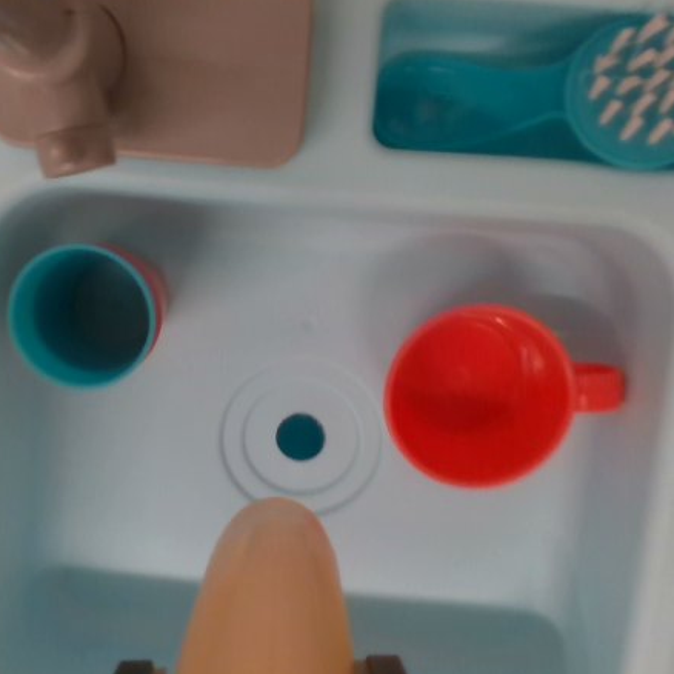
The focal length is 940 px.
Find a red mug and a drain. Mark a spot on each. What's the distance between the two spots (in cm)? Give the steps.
Red mug: at (480, 396), depth ≈ 33.0 cm
Drain: at (300, 437), depth ≈ 34.1 cm
Difference in the image plane ≈ 6.4 cm
Depth difference = 34.1 - 33.0 = 1.1 cm
Distance = √(difference in the image plane² + depth difference²) = √(6.4² + 1.1²) = 6.5 cm
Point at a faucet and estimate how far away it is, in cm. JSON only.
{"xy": [54, 85], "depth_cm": 20.6}
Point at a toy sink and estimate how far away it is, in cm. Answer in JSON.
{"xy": [54, 639], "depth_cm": 33.4}
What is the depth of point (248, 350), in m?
0.334
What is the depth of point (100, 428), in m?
0.341
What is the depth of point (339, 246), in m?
0.326
